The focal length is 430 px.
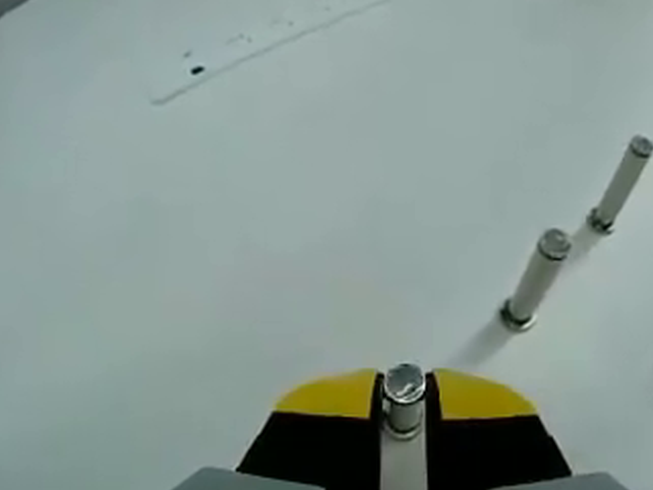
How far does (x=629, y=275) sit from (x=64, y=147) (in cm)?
38.6

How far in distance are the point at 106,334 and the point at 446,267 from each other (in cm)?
17.2

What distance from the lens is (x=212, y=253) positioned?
0.217m

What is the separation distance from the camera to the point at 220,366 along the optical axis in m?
0.182

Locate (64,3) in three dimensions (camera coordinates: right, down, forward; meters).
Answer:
(-0.450, -0.352, 0.518)

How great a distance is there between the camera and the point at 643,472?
123 millimetres

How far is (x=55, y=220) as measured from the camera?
245 millimetres

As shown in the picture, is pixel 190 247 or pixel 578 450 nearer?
pixel 578 450

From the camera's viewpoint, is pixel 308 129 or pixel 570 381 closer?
pixel 570 381

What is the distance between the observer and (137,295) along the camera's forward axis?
0.207 meters

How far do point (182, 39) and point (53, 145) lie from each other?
158mm

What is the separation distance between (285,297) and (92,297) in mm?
110

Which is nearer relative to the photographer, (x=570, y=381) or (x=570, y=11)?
(x=570, y=381)

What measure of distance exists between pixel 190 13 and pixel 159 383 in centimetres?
38.0

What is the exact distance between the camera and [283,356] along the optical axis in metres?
0.182

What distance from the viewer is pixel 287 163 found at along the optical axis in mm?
247

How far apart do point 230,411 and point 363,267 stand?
9.0 cm

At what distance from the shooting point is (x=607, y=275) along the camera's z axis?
7.00 inches

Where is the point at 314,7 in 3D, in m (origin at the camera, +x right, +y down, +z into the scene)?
(-0.019, -0.225, 0.367)

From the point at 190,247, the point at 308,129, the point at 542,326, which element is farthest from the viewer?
the point at 308,129

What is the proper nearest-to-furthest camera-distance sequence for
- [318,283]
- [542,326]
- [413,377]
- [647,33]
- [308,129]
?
[413,377] → [542,326] → [318,283] → [308,129] → [647,33]

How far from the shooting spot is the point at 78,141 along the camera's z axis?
289 mm

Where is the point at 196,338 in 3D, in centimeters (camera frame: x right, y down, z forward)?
(-6.1, 4.4, 19.1)
